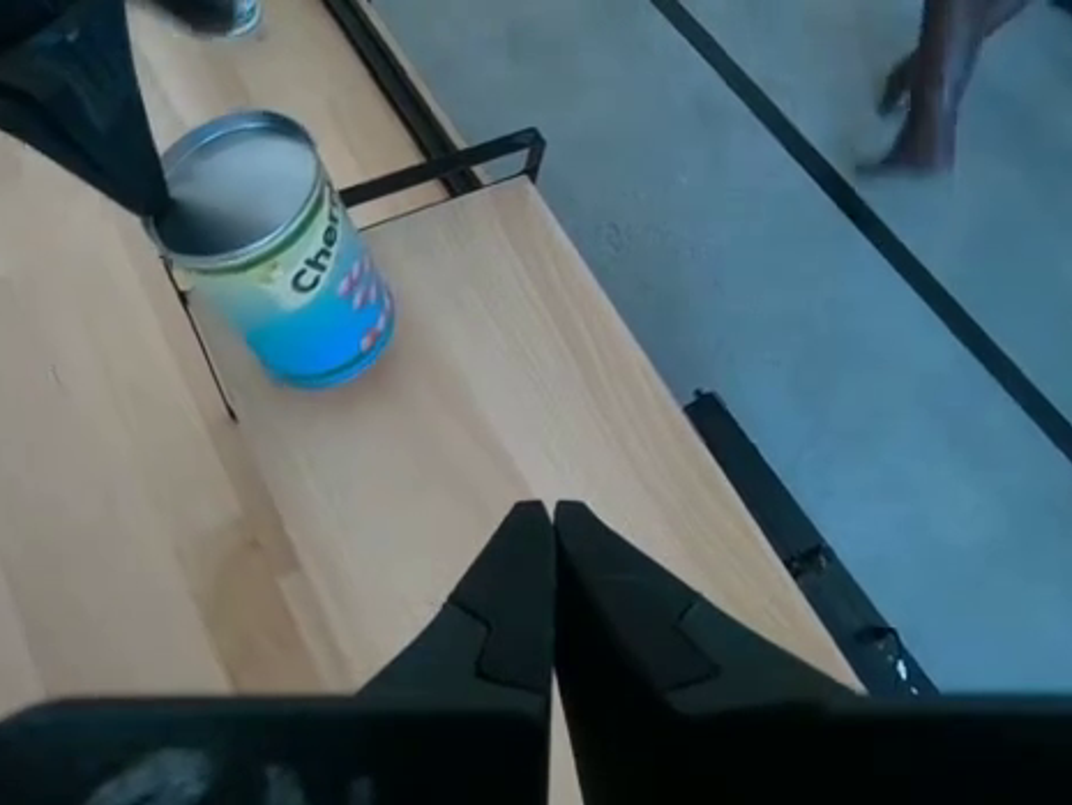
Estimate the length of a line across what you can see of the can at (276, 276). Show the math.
True size ≈ 11.7 cm
Opposite edges: (200, 128), (332, 384)
Size in the image = √((332 - 200)² + (384 - 128)²) = 288 px
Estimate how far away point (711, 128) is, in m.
1.810
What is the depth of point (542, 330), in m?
0.377
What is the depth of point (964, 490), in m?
1.473
